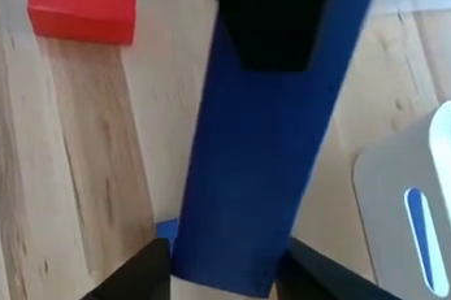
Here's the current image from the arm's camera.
Input: Euclidean distance, fingertips → the blue block @ (263, 142)?
1: 36 millimetres
2: 15 millimetres
3: 56 millimetres
4: 23 millimetres
Output: 1
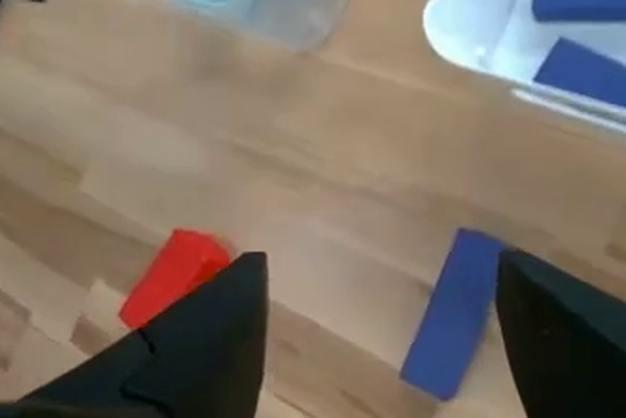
Input: Euclidean distance, fingertips → the loose purple block @ (451, 309)?
1: 39 millimetres
2: 180 millimetres
3: 65 millimetres
4: 108 millimetres
Output: 2
